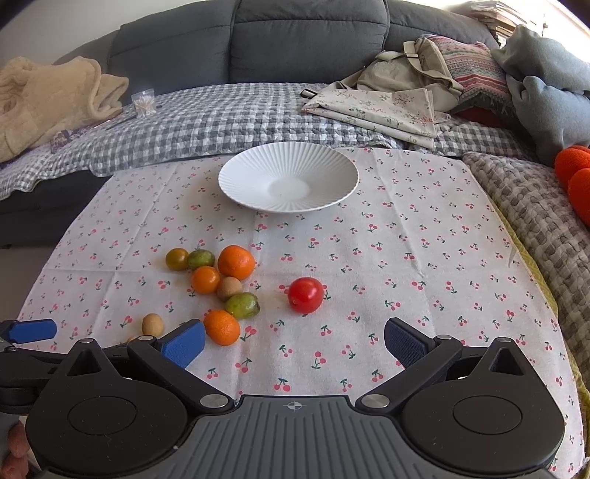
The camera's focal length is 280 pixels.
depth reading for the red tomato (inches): 10.6
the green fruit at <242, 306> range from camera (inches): 10.6
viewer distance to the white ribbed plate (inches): 18.0
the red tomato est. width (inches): 1.4
